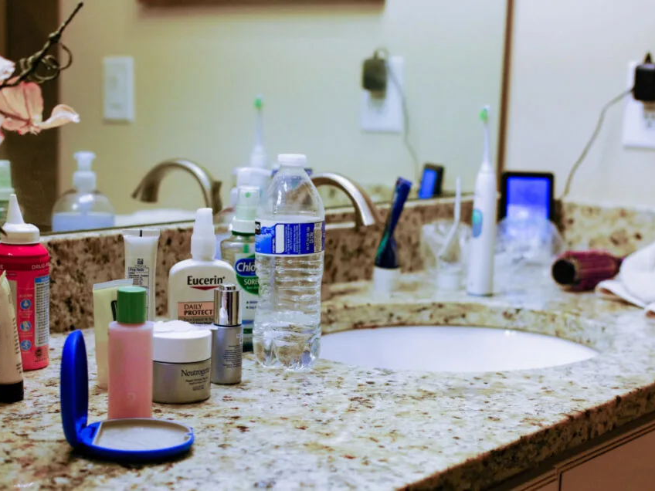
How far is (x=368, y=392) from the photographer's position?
0.94 meters

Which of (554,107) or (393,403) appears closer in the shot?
(393,403)

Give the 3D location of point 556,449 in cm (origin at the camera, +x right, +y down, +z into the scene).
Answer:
(22, 20, 86)

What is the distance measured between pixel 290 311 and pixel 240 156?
41 centimetres

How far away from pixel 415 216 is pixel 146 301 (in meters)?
0.85

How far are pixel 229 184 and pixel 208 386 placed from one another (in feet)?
1.73

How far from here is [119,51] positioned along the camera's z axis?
1222 mm

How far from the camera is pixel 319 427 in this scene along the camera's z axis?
2.71ft

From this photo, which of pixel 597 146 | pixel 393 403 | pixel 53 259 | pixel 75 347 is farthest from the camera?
pixel 597 146

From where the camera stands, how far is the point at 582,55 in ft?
5.71

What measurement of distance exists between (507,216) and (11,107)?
114 centimetres

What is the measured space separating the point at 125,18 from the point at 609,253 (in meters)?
0.91

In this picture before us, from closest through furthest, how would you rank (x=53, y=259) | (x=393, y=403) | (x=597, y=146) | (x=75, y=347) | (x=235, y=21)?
(x=75, y=347) < (x=393, y=403) < (x=53, y=259) < (x=235, y=21) < (x=597, y=146)

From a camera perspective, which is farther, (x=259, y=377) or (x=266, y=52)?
(x=266, y=52)

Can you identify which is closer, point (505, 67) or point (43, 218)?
point (43, 218)

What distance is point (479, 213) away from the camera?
56.9 inches

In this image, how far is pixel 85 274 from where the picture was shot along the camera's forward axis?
3.67ft

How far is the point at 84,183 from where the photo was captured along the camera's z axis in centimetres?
117

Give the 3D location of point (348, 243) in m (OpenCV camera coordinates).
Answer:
(0.04, 0.00, 1.49)

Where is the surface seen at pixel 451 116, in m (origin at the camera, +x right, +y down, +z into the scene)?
(0.25, -0.26, 1.81)

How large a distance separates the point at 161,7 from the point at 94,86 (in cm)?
18

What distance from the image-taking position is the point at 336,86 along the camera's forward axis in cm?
164

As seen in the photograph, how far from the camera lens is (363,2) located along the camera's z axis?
65.7 inches
